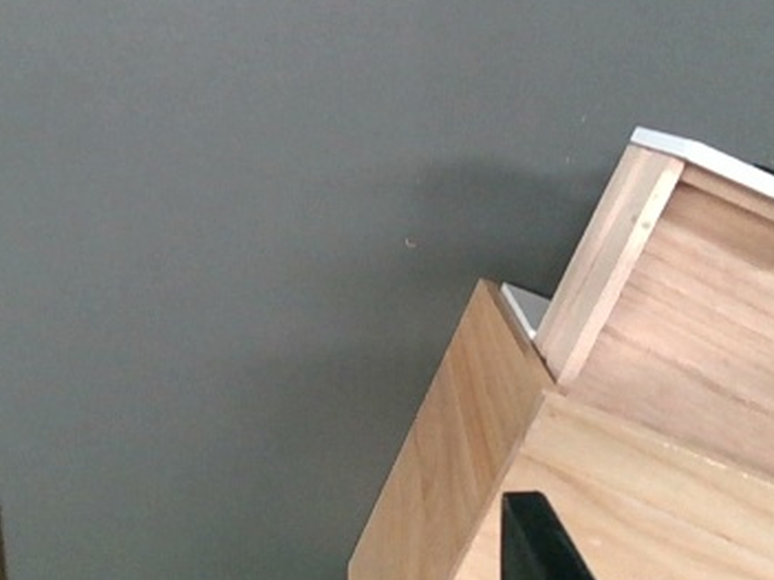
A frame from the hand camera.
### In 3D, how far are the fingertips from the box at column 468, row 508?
12.5 in from the fingertips.

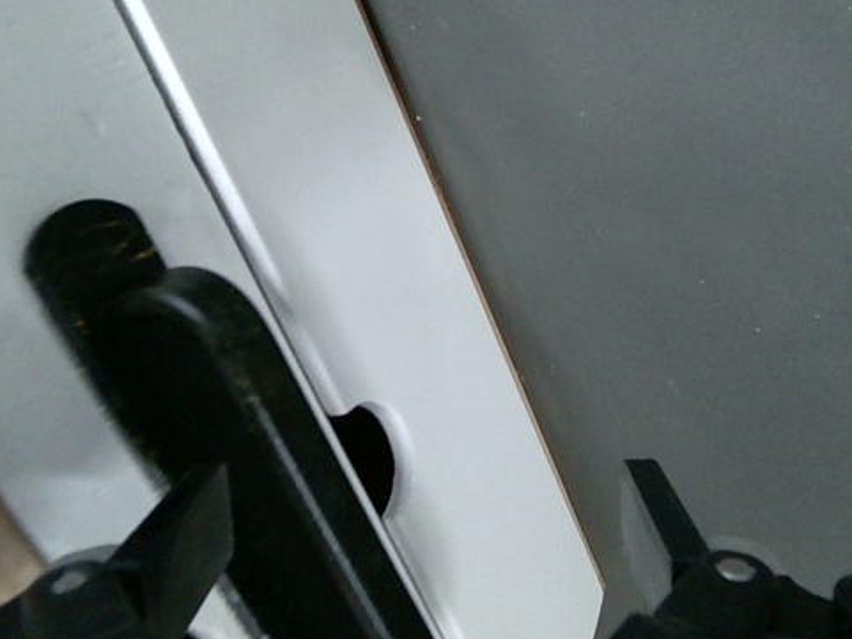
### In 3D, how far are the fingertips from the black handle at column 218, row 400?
2.2 in from the fingertips.

